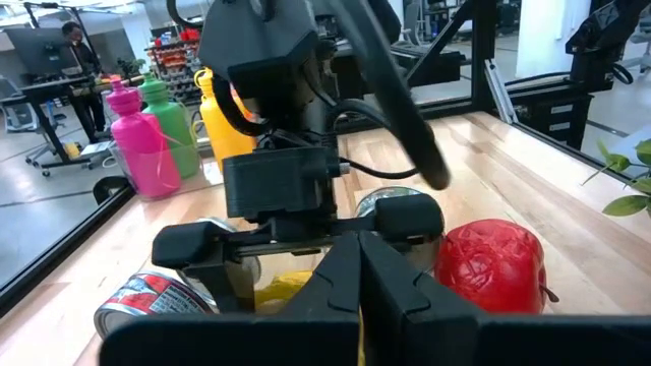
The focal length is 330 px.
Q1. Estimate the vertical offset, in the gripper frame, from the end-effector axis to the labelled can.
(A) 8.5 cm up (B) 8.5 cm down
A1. B

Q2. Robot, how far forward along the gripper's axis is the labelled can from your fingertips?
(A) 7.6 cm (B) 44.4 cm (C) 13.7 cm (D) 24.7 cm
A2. A

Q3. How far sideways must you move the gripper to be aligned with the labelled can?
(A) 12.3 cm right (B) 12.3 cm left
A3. B

